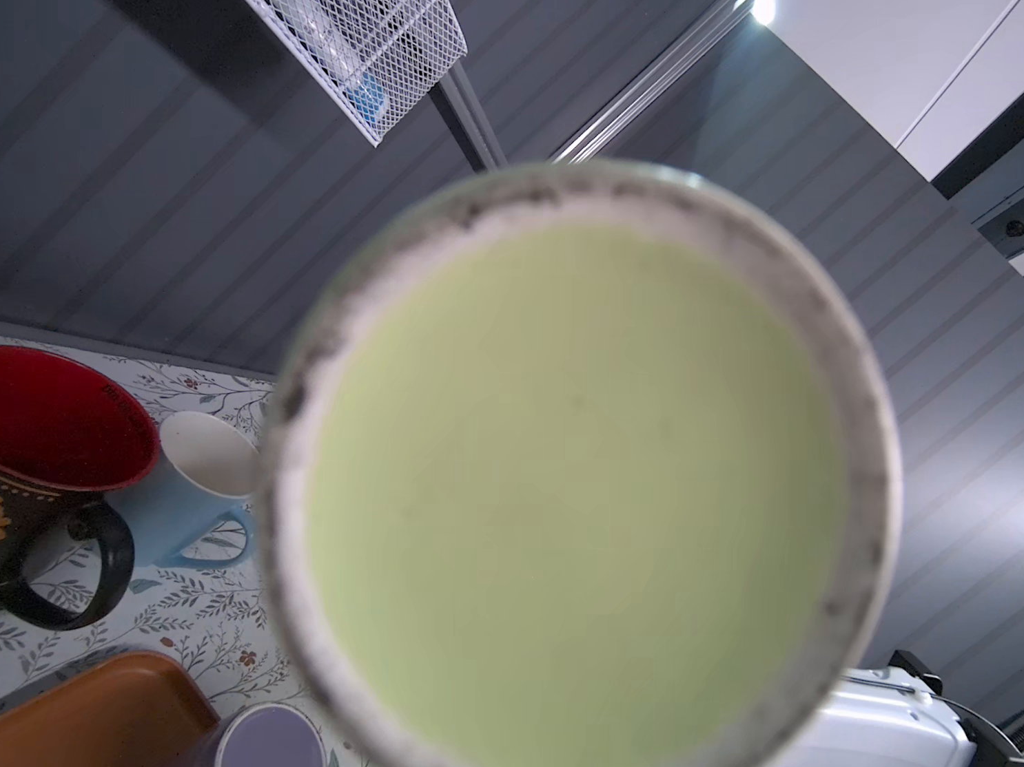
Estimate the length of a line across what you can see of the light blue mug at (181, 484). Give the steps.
True size ≈ 12.4 cm
Edges: (177, 566), (185, 411)
Size in the image = sqrt((185 - 177)^2 + (566 - 411)^2) = 155 px
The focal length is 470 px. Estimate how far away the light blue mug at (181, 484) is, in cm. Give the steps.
Distance = focal length * true size / size in the image = 470 * 12.4 / 155 = 37.6 cm
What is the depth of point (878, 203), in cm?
69.2
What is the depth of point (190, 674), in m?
0.356
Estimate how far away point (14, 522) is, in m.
0.253
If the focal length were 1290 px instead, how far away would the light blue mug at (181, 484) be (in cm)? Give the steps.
Distance = focal length * true size / size in the image = 1290 * 12.4 / 155 = 103.2 cm
